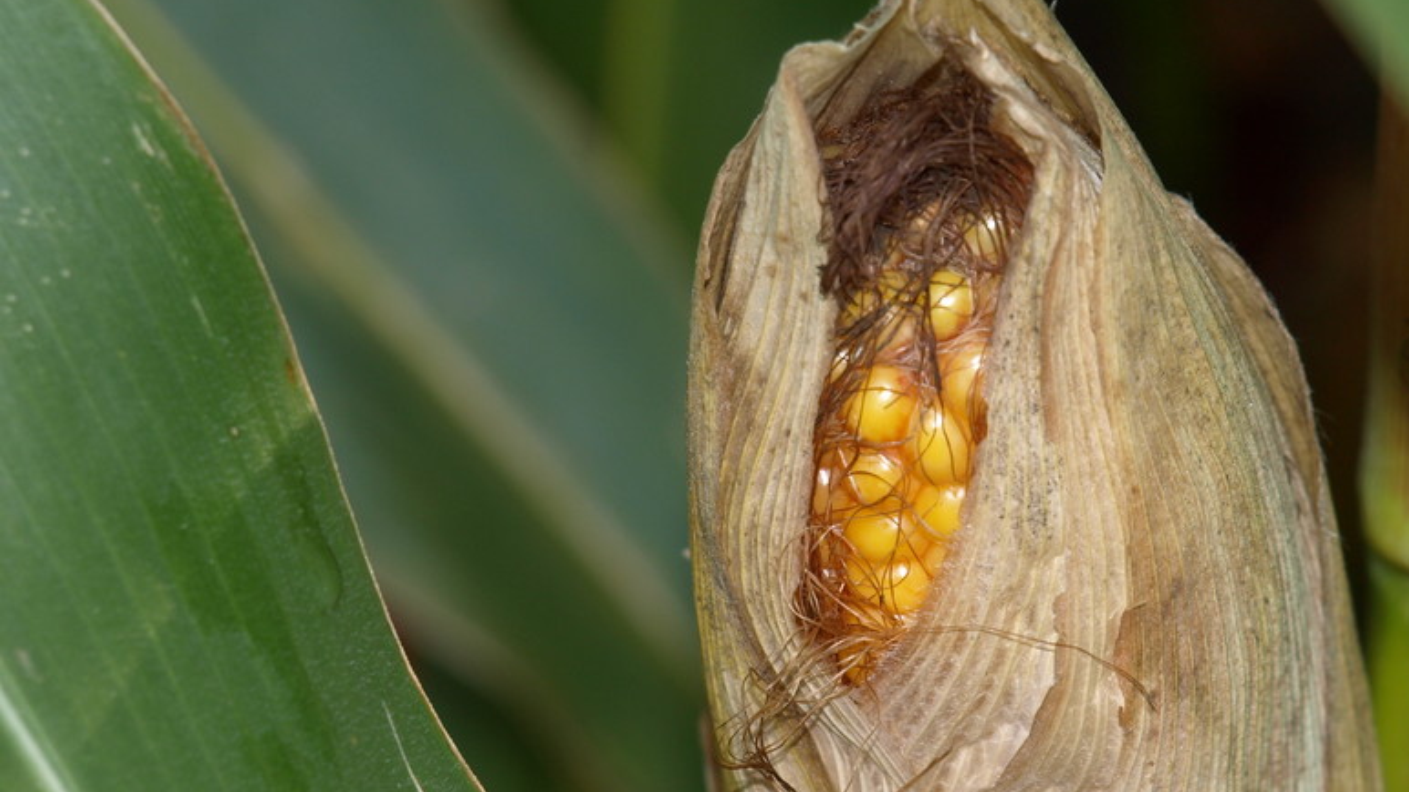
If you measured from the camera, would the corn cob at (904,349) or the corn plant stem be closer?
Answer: the corn cob
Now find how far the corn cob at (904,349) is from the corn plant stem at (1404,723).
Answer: 97mm
